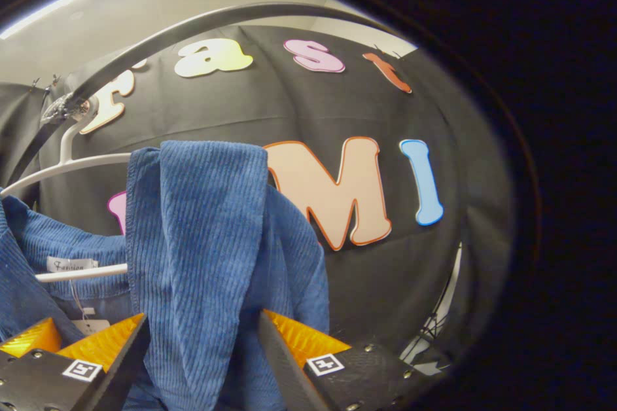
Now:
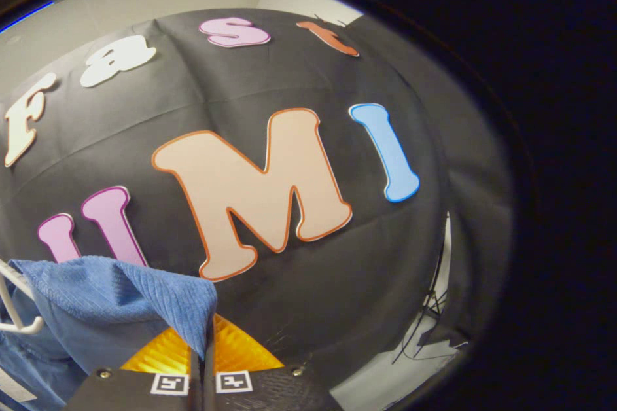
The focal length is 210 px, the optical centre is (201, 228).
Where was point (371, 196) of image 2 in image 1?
[406, 217]
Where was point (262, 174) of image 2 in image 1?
[335, 185]
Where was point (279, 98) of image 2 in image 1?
[351, 126]
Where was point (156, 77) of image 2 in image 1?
[254, 84]
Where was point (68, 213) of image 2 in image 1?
hidden
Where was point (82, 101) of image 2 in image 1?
[178, 89]
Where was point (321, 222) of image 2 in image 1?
[369, 232]
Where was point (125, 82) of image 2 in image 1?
[224, 81]
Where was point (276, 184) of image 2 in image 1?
[343, 195]
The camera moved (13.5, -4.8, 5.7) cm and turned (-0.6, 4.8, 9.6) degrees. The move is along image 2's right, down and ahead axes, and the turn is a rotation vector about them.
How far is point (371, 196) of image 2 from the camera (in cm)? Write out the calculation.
Match in image 1: (406, 217)
Lens distortion: too large to triangulate
Depth ≈ 34.6 cm
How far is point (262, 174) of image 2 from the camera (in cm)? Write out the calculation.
Match in image 1: (335, 185)
Lens distortion: too large to triangulate
Depth ≈ 36.4 cm
